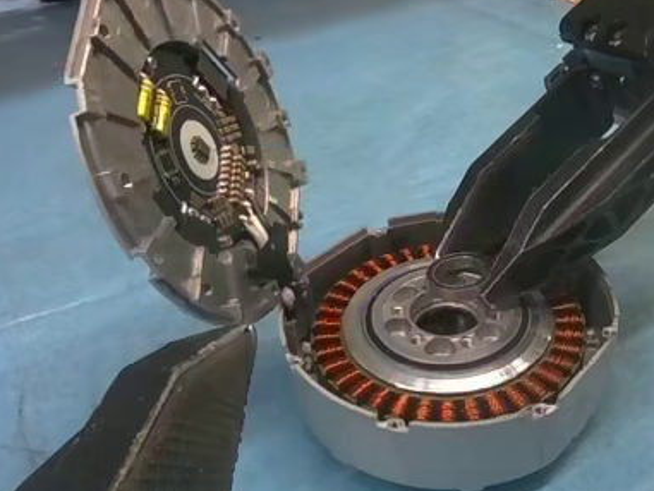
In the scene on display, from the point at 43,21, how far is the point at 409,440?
0.56m

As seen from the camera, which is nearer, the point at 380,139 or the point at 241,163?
the point at 241,163

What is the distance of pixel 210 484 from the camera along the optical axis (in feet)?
0.28

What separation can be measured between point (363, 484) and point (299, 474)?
1.8 centimetres

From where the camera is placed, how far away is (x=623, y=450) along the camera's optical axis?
0.557 ft

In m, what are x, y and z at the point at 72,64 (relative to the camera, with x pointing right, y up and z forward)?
(-0.047, 0.034, 0.135)

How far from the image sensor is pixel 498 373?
0.544 ft

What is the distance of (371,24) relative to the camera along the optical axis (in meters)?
0.51

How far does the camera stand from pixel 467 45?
45.5cm

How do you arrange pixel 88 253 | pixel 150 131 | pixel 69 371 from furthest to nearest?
pixel 88 253
pixel 69 371
pixel 150 131

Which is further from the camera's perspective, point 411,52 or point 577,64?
point 411,52

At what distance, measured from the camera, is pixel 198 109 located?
0.18 m

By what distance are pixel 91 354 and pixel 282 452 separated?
83mm

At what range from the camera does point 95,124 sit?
13.5cm

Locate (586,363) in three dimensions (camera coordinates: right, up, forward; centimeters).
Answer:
(6.8, -3.1, 16.9)

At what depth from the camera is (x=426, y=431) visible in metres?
0.15

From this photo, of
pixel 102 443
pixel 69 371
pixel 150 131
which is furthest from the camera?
pixel 69 371

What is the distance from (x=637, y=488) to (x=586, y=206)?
73 millimetres

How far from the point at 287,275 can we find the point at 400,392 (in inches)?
1.92

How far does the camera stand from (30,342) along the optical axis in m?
0.24

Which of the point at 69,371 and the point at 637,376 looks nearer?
the point at 637,376

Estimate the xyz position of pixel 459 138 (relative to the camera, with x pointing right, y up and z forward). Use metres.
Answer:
(0.067, 0.054, 0.339)
